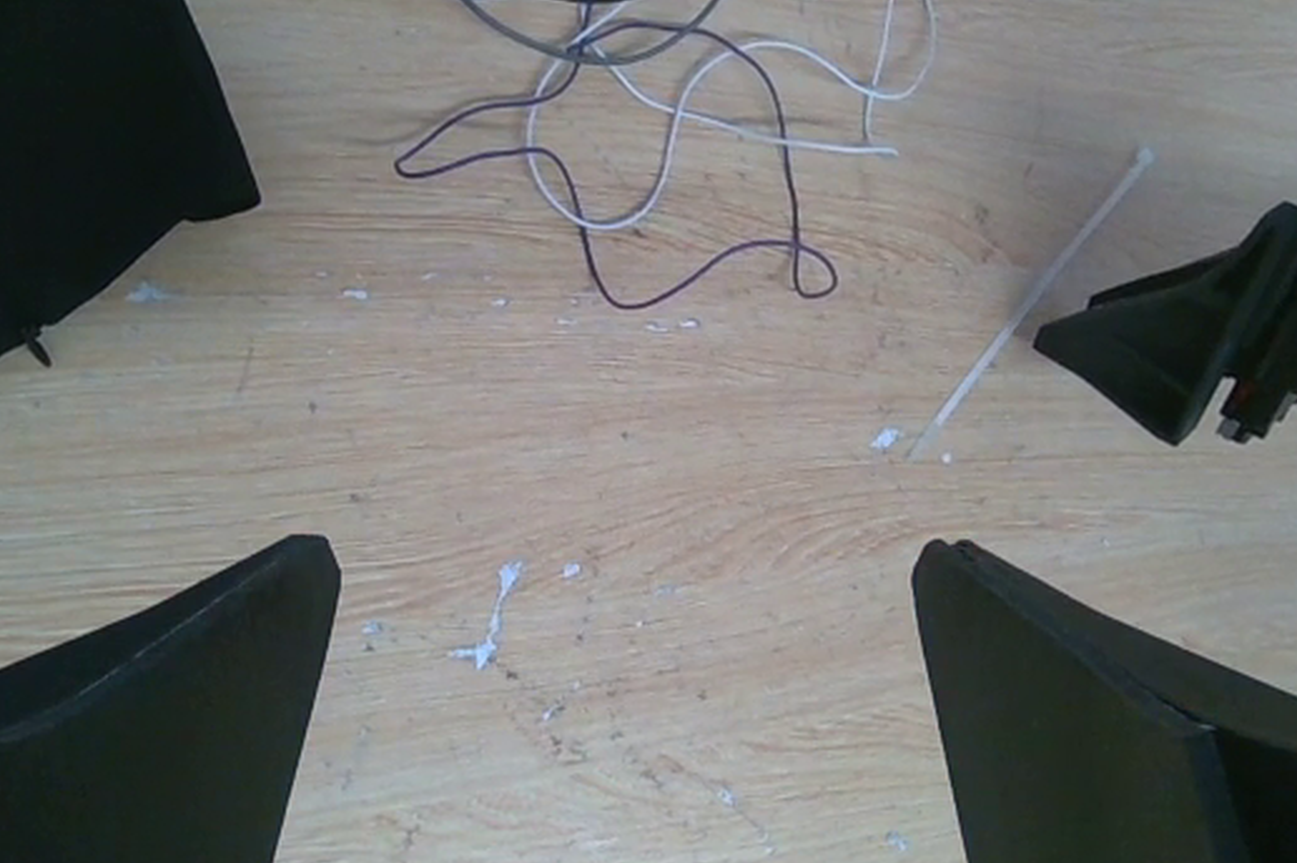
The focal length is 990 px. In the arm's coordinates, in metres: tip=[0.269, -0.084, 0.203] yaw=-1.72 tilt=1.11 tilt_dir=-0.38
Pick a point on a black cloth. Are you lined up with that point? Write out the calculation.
Black cloth: pixel (23, 121)
Spot straight below the gripper: (346, 601)
Gap right in the picture ≈ -0.103 m
Gap up in the picture ≈ 0.132 m
Picture right, in the arm's axes = (cos(yaw), sin(yaw)) = (cos(-1.72), sin(-1.72)) = (-0.149, -0.989)
Picture up, in the arm's axes = (-sin(yaw), cos(yaw)) = (0.989, -0.149)
Move = gap right × picture right + gap up × picture up = -0.103 × (-0.149, -0.989) + 0.132 × (0.989, -0.149) = (0.146, 0.082) m
Goal = tip + move = (0.269, -0.084) + (0.146, 0.082) = (0.415, -0.002) m
Length of the move = √(0.146² + 0.082²) = 0.167 m
Lined up (within 0.02 m)? 0.167 ≥ 0.02, so no
